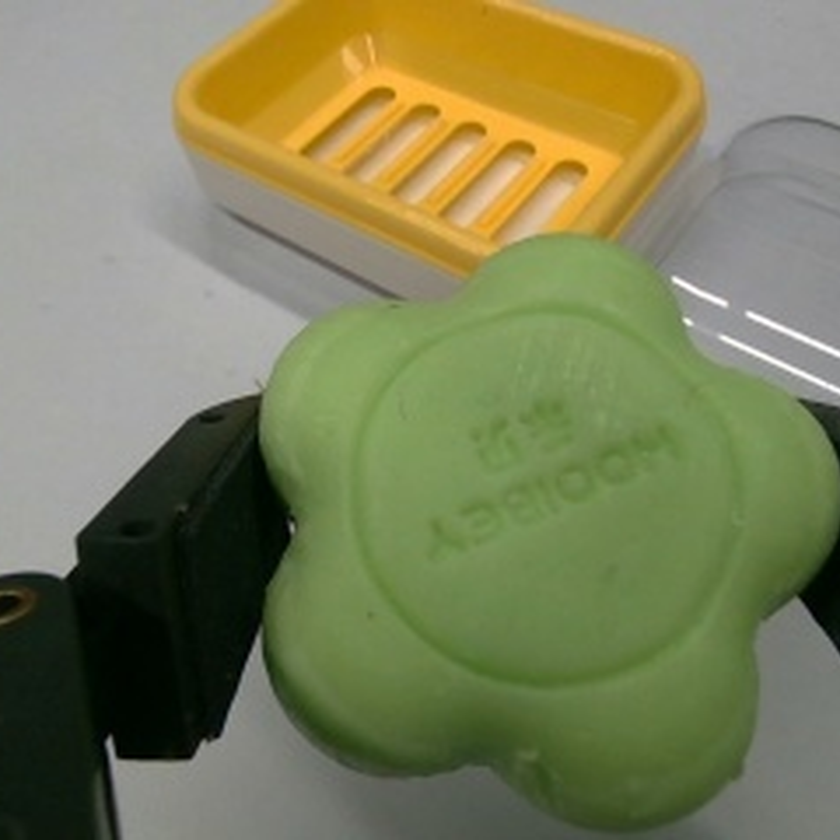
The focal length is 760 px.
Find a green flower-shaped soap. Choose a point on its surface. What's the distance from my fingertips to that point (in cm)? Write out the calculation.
Where the fingertips would meet: pixel (524, 463), depth: about 11.2 cm
Green flower-shaped soap: pixel (561, 491), depth: about 6.9 cm
Forward = object depth - fingertip depth = 6.9 - 11.2 = -4.3 cm
Right of the fingertips: about 0.0 cm
Down from the fingertips: about 0.0 cm
Distance = sqrt(forward^2 + right^2 + down^2) = sqrt((-4.3)^2 + 0.0^2 + 0.0^2) = 4.3 cm
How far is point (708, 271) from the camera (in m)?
0.207
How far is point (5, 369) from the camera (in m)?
0.206
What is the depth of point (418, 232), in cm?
17.6
